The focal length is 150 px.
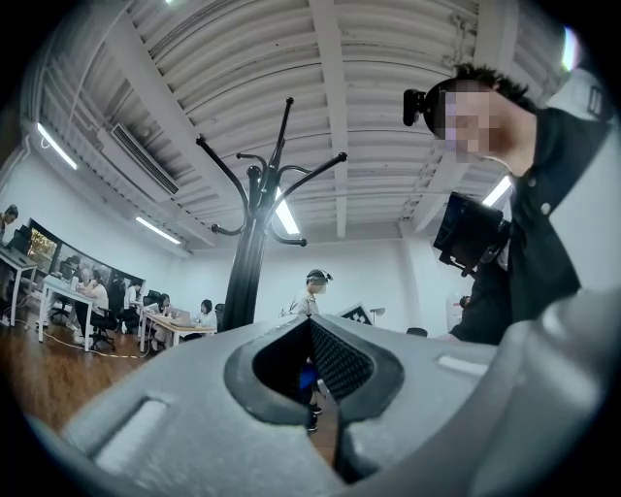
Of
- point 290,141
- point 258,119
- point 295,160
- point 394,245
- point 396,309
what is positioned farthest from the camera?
point 394,245

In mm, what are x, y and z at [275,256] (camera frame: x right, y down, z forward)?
(-815, 326, 3348)

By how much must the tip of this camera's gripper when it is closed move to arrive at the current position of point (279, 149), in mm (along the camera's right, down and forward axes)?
(-98, -331, 280)

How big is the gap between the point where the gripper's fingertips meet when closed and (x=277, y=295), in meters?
3.155

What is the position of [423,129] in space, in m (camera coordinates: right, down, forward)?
(1.456, -1.455, 1.302)

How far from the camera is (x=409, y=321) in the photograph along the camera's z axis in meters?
2.309

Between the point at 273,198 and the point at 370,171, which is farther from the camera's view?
the point at 370,171

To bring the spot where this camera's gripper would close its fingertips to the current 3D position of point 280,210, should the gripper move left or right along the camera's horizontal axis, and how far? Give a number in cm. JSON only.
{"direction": "left", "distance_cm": 40.8}

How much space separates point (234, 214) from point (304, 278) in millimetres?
2122

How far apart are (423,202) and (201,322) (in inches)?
183.07

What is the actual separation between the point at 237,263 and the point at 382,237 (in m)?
3.324

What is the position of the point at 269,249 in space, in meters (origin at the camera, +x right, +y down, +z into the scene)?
(-0.980, 0.172, 3.441)

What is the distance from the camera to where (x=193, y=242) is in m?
4.083

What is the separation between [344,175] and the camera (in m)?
1.860

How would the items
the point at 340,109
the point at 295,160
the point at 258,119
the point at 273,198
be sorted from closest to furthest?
1. the point at 273,198
2. the point at 340,109
3. the point at 258,119
4. the point at 295,160

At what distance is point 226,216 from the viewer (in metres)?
3.187

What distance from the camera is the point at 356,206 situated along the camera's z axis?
2.767 meters

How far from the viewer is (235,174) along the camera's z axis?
83.17 inches

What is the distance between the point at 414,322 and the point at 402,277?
95.0cm

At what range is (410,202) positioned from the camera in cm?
251.5

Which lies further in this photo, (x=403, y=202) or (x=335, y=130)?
(x=403, y=202)

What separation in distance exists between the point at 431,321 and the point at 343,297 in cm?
175.4

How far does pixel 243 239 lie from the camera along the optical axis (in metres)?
0.276

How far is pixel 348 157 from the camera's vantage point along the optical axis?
1.861m

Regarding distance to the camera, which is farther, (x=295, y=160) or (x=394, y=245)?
(x=394, y=245)

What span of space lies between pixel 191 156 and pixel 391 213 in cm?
363.2

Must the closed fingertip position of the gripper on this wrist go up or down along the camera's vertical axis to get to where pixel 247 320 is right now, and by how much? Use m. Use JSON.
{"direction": "down", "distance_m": 0.082}
